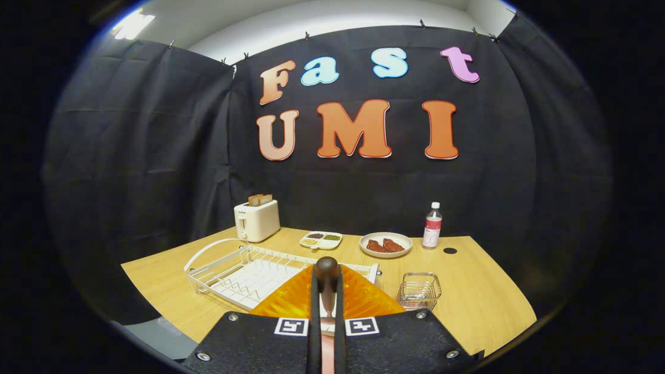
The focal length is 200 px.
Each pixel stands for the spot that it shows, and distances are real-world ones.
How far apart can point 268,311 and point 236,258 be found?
556 millimetres

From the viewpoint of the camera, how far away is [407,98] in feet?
2.49

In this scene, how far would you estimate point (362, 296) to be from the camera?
9.5cm

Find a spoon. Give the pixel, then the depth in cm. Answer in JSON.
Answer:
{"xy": [326, 270], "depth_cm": 11.9}

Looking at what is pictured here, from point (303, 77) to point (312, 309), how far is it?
3.697ft

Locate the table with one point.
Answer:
(476, 297)

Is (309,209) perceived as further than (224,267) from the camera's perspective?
Yes

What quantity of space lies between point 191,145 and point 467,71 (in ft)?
4.98

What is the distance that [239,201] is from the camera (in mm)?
1099

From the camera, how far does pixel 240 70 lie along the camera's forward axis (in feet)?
3.39

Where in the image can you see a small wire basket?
(420,290)

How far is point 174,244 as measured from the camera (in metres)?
0.77

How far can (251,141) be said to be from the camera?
1.04 meters

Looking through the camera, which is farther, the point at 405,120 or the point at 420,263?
the point at 405,120

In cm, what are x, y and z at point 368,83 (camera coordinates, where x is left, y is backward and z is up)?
(-17.3, -80.7, 56.3)

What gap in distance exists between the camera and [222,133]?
103.7 cm

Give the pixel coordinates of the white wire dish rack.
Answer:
[235,270]

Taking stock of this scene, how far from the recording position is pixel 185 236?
83.8cm

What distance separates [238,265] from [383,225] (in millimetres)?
625

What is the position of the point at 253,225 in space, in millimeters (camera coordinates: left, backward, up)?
(288, -665, -162)

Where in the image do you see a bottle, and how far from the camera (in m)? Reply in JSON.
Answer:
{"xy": [433, 225], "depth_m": 0.606}

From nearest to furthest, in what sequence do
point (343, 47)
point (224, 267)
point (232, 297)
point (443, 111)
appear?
point (232, 297) → point (224, 267) → point (443, 111) → point (343, 47)

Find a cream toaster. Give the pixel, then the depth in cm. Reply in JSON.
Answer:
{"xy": [257, 219], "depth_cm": 67.7}
